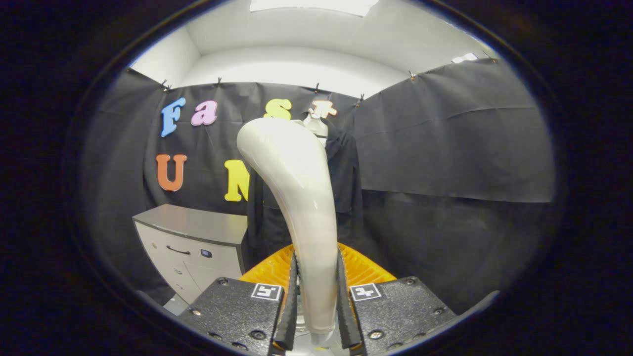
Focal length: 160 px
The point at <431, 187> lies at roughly 0.398 meters from the camera.
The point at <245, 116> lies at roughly 0.658 meters from the camera.
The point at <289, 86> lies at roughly 0.714 meters from the camera.
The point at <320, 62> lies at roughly 0.764 meters from the camera.
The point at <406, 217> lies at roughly 0.488 meters from the camera.
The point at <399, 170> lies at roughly 0.515 meters from the camera.
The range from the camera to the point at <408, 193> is 0.488 meters.
